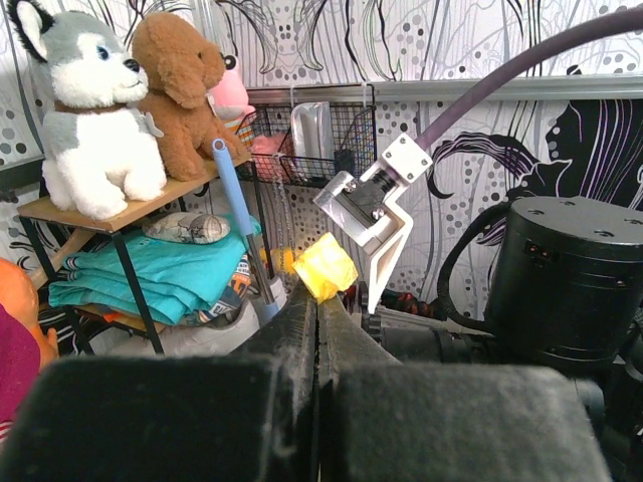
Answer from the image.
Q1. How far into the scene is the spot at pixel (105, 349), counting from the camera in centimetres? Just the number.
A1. 71.3

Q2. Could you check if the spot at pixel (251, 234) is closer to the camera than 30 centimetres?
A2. No

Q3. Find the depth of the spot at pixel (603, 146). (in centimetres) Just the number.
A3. 58.9

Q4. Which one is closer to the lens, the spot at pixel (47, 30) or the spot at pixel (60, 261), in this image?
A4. spot at pixel (47, 30)

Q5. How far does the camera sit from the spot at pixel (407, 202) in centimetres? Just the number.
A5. 80.2

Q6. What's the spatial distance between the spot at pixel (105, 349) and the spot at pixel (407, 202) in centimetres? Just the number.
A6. 64.4

